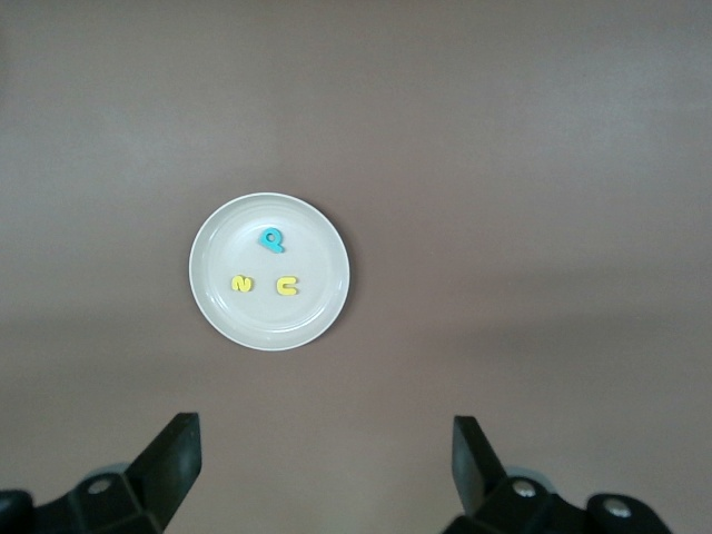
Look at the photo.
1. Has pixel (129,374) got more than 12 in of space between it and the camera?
Yes.
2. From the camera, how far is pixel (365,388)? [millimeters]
The depth is 580 mm.
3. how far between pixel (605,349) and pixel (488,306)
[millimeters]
Approximately 168 mm.
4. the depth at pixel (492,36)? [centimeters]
Its depth is about 50.2 cm.
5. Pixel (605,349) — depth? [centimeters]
56.5 cm.
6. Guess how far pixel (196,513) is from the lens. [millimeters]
Around 619 mm.
